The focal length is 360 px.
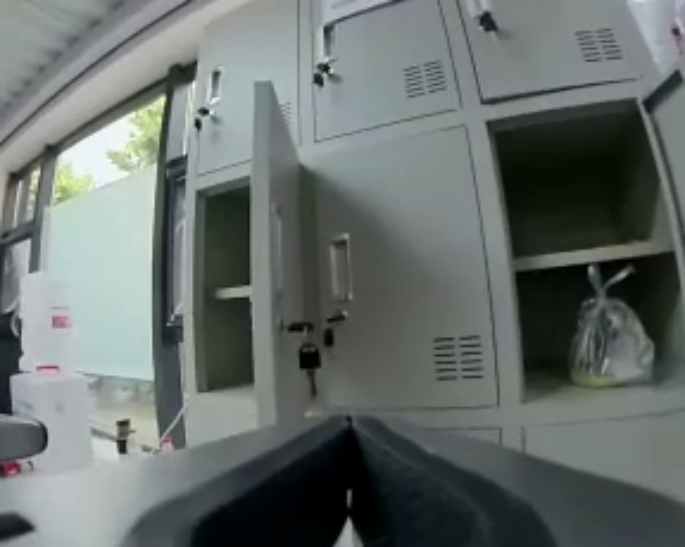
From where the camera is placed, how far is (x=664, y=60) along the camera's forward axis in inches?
15.19

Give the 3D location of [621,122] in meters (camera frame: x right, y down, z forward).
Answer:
(0.461, -0.242, 0.469)

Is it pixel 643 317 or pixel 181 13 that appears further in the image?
pixel 181 13

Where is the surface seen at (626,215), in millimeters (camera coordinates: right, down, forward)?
(599, -114, 630)

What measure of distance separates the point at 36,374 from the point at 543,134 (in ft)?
6.70

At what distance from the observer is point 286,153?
0.48 metres

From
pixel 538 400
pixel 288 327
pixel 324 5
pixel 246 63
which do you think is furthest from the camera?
pixel 246 63

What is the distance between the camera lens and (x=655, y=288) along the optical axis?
1.662 feet

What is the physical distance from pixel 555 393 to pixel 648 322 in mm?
269

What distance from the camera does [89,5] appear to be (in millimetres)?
1551

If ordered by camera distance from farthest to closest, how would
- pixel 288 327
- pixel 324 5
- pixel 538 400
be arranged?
pixel 324 5 > pixel 538 400 > pixel 288 327

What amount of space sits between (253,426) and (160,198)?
60.49 inches

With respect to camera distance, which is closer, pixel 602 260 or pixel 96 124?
pixel 602 260

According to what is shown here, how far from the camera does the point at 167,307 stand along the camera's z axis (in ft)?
5.62

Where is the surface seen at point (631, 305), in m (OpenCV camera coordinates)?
(0.572, 0.074, 0.599)

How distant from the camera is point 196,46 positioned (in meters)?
1.72

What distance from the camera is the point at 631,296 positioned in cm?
59.4

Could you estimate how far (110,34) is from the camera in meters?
1.62

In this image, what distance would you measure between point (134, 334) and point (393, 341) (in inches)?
74.30

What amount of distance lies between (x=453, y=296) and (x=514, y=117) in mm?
287

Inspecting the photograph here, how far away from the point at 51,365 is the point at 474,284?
1.84 m

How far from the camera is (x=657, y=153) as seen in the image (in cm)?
38.7
